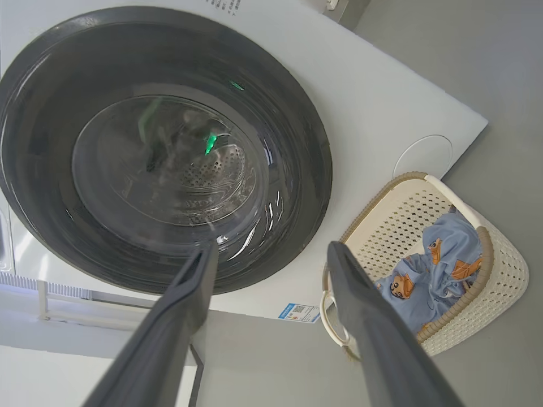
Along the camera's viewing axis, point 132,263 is 493 mm out.
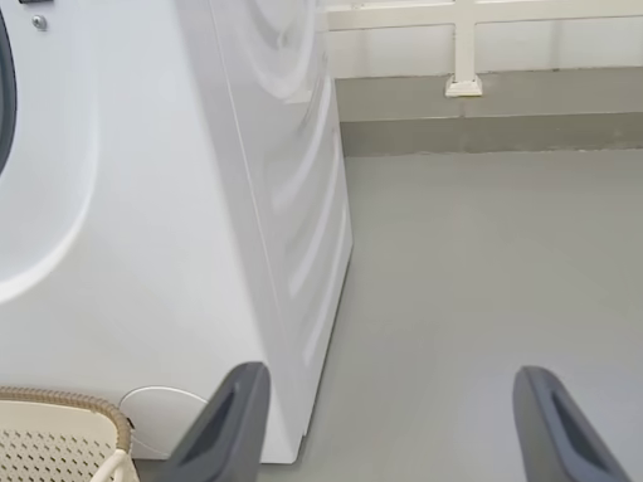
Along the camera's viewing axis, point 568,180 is 999 mm out.
